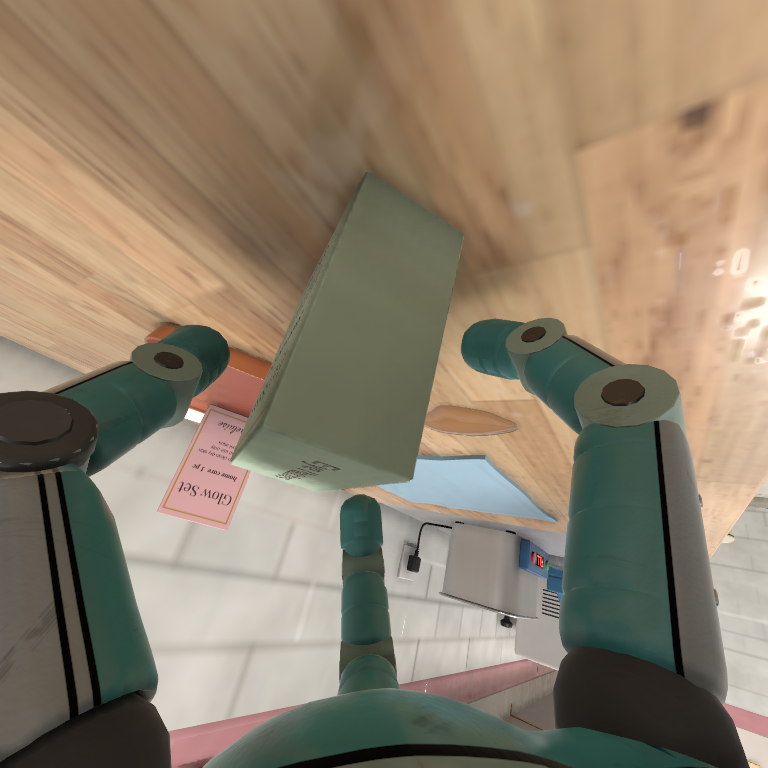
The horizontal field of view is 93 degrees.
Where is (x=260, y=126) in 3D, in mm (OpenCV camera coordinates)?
(-39, -80, 113)

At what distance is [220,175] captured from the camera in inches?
5.24

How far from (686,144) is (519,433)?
21.4 centimetres

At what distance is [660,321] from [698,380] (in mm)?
52

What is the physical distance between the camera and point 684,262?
0.119 metres

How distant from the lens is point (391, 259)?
11.0 centimetres

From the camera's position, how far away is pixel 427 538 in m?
1.103

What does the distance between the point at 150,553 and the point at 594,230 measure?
607mm

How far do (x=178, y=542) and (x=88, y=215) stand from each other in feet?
1.614

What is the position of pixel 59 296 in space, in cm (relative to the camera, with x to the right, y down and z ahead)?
(-23.4, -6.3, 26.2)

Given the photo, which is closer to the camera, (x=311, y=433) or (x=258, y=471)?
(x=311, y=433)

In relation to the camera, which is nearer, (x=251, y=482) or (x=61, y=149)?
(x=61, y=149)

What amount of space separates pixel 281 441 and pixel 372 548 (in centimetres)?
8.2

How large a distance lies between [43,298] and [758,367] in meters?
0.434

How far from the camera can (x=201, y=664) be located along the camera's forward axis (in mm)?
540

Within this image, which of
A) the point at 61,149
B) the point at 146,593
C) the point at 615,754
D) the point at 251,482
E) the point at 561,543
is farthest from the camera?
the point at 561,543

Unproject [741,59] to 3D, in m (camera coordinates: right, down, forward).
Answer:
(0.074, -0.067, 0.075)

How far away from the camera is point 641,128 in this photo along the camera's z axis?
0.090 meters

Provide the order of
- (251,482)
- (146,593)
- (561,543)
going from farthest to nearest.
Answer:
(561,543), (251,482), (146,593)

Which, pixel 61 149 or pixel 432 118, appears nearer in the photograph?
pixel 432 118

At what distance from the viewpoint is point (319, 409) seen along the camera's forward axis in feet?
0.282

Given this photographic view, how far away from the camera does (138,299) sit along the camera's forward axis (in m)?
0.236

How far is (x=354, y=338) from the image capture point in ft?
0.315
